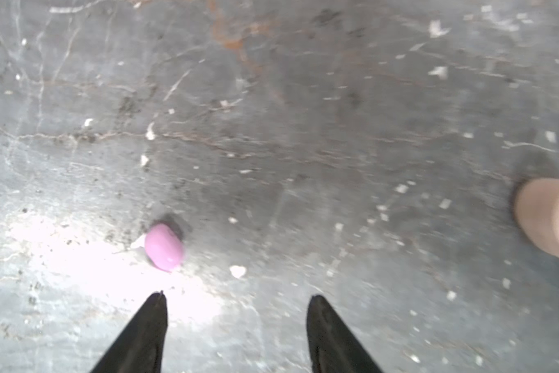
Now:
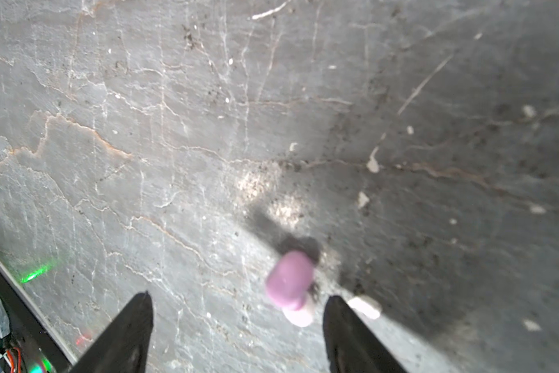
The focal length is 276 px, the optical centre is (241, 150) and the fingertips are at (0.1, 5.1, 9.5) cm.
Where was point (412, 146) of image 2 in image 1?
[172, 122]
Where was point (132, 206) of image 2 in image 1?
out of view
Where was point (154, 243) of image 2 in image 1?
out of view
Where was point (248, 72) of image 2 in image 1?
[44, 55]
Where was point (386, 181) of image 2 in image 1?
[158, 145]
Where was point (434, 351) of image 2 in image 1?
[191, 255]
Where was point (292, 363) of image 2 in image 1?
[87, 321]
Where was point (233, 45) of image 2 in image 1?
[27, 28]
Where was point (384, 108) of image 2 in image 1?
[155, 96]
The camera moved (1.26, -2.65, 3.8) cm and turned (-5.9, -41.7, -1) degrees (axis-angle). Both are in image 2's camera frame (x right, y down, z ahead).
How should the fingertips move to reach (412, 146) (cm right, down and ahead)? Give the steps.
In image 1: (172, 122)
Lens distortion: small
Corrected for the turn = (172, 122) rotated by (5.9, 41.7, 1) degrees = (387, 88)
Disparity in y = 88 - 146 = -58 px
Pixels from centre = 88 - 150 = -62 px
Depth = (focal length * move down - pixels from centre * move ahead) / disparity = (276 * (-2.65) - (-62) * 3.8) / (-58) = (-731.4 - (-235.6)) / (-58) = -495.8 / (-58) = 8.5 cm
Right of the camera = (x - centre x) * depth / focal length = (412 - 241) * 8.5 / 276 = 5.3 cm
Down from the camera = (y - centre y) * depth / focal length = (146 - 150) * 8.5 / 276 = -0.1 cm
Offset = (right, down, depth) - fingertips = (5.3, -0.1, 8.5) - (0.1, 5.1, 9.5) = (5.2, -5.2, -1.0) cm
Between the fingers? no
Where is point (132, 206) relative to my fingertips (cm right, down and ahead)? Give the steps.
In image 1: out of view, so can't triangulate
Estimated depth ≈ 15.8 cm
Right of the camera ≈ -6.2 cm
Down from the camera ≈ 3.0 cm
Offset = (right, down, depth) - fingertips = (-6.2, 3.0, 15.8) - (0.1, 5.1, 9.5) = (-6.3, -2.1, 6.3) cm
Between the fingers? no
